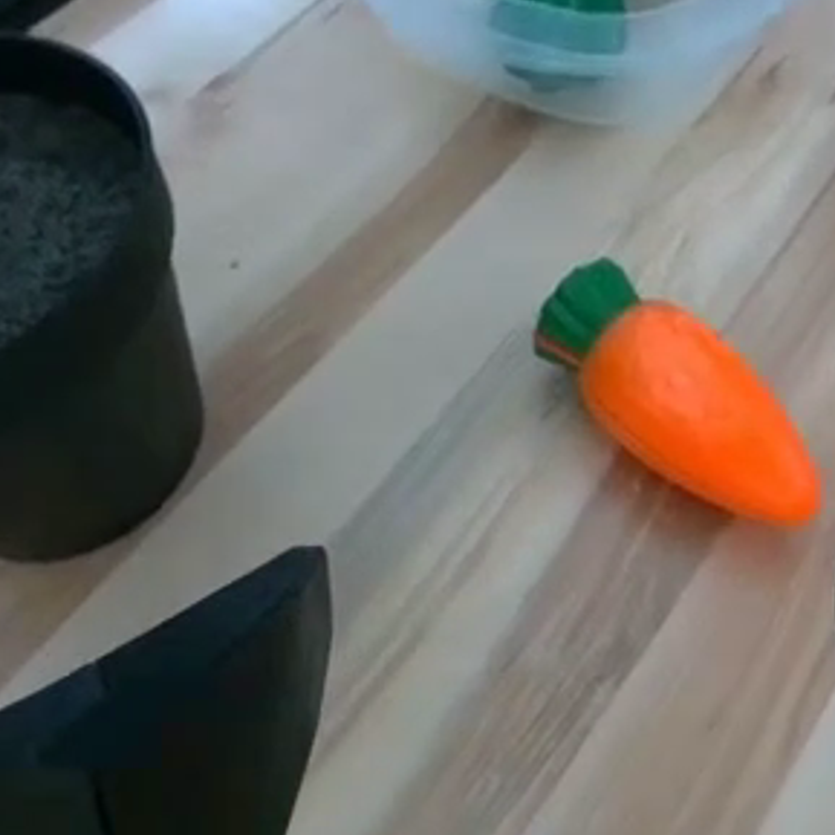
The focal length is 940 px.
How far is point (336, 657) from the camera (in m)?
0.244
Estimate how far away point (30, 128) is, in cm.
23.6
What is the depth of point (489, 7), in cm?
32.0
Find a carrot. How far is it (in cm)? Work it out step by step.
Position in the image: (680, 400)
Edge pixels: (564, 283), (803, 522)
Apparent size = √((803 - 564)² + (522 - 283)²) = 338 px
Real size ≈ 9.1 cm
Distance from the camera = focal length · real size / apparent size = 940 · 9.1 / 338 = 25.3 cm
